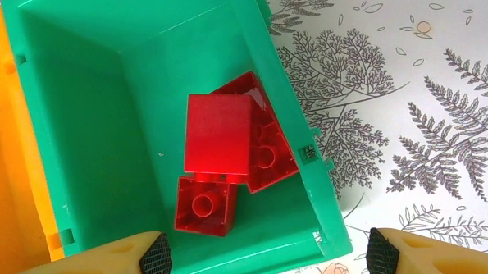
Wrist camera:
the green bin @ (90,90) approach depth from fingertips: 10.8 centimeters
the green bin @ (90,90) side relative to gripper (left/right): left
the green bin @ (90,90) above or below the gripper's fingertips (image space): above
